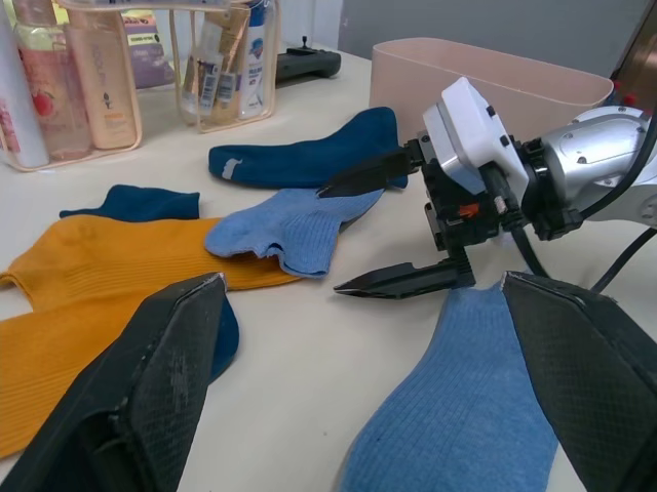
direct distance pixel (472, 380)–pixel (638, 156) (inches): 6.0
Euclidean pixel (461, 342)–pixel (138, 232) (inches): 9.2
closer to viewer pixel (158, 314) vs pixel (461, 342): pixel (158, 314)
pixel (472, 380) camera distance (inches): 8.6
